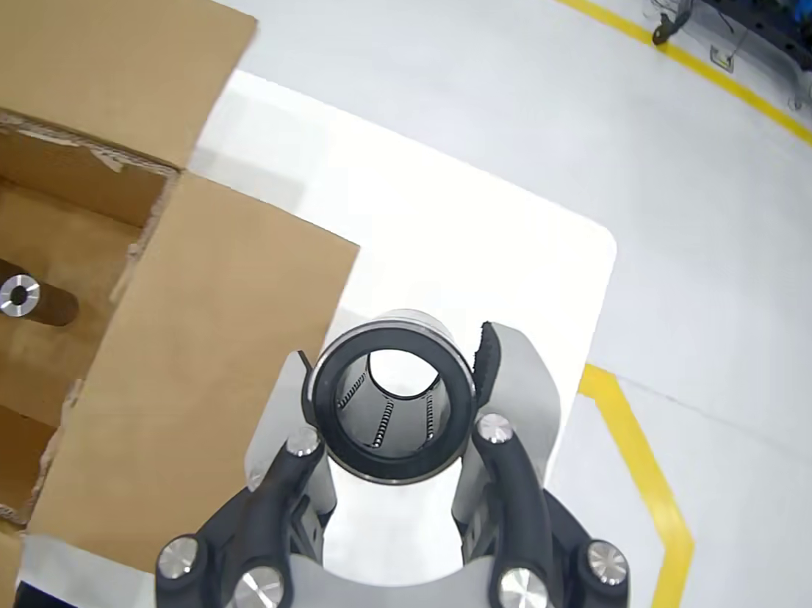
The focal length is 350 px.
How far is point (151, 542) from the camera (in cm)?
19.1
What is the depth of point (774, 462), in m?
1.075
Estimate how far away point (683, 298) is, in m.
1.146
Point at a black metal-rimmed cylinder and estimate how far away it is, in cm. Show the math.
Pixel: (384, 435)
Endpoints: (352, 329), (436, 473)
Span in the image = √((436 - 352)² + (473 - 329)²) = 167 px
Physical span ≈ 4.8 cm
Depth = focal length × physical span / span in the image = 350 × 4.8 / 167 = 10.1 cm
